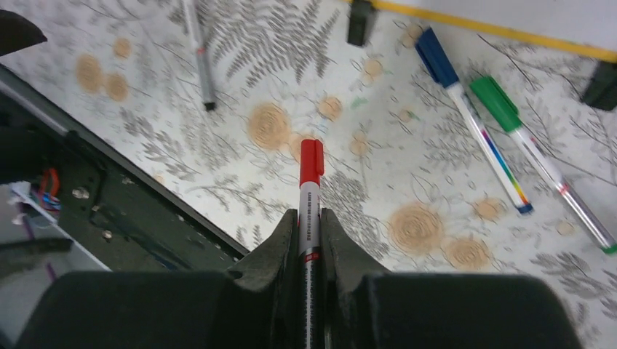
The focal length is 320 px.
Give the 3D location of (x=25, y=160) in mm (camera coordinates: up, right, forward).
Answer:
(19, -306, 333)

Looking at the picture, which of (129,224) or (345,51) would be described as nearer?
(345,51)

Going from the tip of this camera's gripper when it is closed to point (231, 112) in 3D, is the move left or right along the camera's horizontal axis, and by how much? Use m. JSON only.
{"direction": "left", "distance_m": 0.071}

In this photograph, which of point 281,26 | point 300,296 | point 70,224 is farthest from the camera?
point 70,224

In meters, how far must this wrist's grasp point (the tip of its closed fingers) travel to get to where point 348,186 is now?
0.112

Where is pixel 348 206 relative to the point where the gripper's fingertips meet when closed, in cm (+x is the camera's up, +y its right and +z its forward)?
(-0.5, 3.2, 11.0)

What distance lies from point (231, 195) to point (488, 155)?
0.705ft

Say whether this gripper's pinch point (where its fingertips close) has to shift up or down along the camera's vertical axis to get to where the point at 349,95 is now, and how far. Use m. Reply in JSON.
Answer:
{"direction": "up", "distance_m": 0.082}

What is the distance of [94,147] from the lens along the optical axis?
34.3 centimetres

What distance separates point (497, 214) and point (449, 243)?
40 mm

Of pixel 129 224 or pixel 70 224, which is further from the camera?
pixel 70 224

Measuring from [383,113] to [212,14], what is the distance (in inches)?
6.67

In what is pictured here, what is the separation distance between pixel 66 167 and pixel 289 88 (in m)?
0.285

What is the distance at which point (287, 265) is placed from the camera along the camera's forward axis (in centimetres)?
8.6

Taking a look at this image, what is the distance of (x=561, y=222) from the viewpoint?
21.1 cm

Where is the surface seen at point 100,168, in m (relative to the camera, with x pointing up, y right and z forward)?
(0.011, -0.231, 0.341)

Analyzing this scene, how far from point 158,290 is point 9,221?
553 mm

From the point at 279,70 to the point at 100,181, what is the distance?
0.789 ft

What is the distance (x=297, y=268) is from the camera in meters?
0.105

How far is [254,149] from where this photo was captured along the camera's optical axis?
278 millimetres

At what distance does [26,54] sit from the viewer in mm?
352

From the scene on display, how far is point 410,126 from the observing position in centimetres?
23.2

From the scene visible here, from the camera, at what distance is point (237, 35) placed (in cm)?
26.3

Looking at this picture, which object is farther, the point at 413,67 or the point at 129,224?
the point at 129,224

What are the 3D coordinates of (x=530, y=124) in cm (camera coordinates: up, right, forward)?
(3.5, 14.5, 20.6)

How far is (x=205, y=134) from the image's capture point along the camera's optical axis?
0.292 meters

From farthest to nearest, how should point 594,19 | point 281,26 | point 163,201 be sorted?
point 163,201 → point 281,26 → point 594,19
